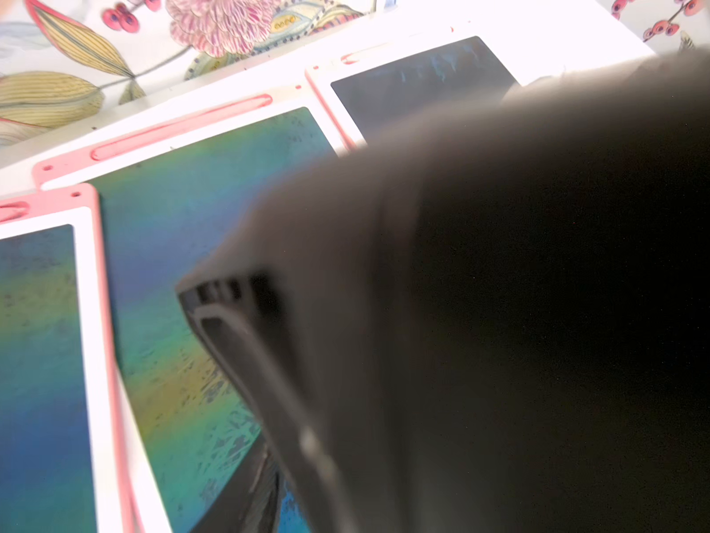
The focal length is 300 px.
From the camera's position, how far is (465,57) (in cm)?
26.8

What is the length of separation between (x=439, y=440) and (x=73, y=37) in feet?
1.009

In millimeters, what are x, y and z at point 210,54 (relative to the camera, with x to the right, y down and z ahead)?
(-125, -171, 251)

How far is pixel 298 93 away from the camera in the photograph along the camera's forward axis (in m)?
0.225

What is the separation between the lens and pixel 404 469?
0.079 metres

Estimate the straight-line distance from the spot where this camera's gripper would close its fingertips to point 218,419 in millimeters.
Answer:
92

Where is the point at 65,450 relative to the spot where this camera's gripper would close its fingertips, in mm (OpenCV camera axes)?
(-132, 31, 40)

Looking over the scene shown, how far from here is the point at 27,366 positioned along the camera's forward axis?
0.143 metres

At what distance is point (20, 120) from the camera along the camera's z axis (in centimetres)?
20.5

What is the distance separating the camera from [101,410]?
143mm

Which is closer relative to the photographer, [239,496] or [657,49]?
[239,496]

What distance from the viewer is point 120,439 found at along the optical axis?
0.468 ft

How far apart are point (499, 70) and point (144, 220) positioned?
1.013 ft

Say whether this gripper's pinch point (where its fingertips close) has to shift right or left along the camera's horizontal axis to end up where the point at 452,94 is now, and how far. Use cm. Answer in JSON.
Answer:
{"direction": "right", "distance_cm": 8.4}

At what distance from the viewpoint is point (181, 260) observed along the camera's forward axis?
0.172m

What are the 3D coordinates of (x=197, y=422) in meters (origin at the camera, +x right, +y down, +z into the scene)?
(-0.080, 0.074, 0.151)

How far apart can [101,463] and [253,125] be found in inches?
7.83

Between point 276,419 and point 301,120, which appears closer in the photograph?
point 276,419

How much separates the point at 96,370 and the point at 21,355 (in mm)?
36

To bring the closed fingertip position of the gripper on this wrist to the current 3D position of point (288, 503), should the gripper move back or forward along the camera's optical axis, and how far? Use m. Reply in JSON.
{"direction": "forward", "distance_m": 0.047}

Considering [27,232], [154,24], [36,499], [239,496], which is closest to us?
[239,496]

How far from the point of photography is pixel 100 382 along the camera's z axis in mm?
147

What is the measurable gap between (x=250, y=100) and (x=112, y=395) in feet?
0.628

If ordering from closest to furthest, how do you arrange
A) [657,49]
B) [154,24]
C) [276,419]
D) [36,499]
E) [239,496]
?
[239,496], [276,419], [36,499], [154,24], [657,49]

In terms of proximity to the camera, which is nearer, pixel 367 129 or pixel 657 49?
pixel 367 129

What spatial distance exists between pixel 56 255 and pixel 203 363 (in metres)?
0.099

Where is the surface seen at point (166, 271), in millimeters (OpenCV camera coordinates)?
(-109, 3, 169)
